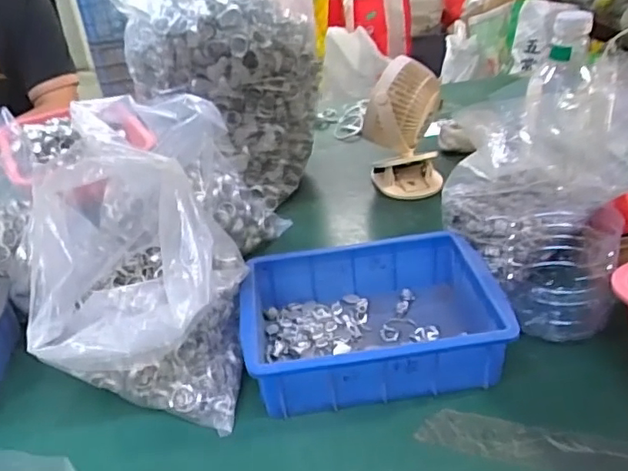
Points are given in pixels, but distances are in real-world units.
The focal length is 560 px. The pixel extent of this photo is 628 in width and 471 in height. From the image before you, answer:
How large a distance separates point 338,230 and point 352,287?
0.582 feet

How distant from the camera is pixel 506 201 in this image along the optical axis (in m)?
0.64

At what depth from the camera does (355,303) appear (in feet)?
2.05

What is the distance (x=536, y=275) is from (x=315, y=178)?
0.44m

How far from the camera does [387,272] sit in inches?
25.06

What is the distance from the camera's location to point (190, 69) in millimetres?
789

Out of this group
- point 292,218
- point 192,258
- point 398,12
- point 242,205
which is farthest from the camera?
point 398,12

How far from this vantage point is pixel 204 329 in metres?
0.55

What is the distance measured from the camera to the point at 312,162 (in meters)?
0.99

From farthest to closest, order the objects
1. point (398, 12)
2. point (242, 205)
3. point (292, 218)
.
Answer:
point (398, 12) > point (292, 218) > point (242, 205)

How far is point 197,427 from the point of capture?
20.33 inches

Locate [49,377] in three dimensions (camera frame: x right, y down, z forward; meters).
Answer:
(-0.279, 0.150, 0.585)

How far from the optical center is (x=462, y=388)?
1.692 feet

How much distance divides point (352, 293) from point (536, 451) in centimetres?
24.9

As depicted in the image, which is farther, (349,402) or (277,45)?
(277,45)

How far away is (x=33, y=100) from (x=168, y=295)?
842 mm

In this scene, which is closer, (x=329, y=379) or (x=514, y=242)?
(x=329, y=379)

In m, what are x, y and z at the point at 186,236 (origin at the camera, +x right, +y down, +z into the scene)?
(-0.110, 0.001, 0.483)

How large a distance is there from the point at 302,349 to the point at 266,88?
1.311ft

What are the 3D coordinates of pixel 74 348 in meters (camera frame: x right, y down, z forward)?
(-0.197, 0.093, 0.458)

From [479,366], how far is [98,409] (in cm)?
36.8

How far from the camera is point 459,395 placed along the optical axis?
515 millimetres

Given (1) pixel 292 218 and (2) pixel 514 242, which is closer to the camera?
(2) pixel 514 242
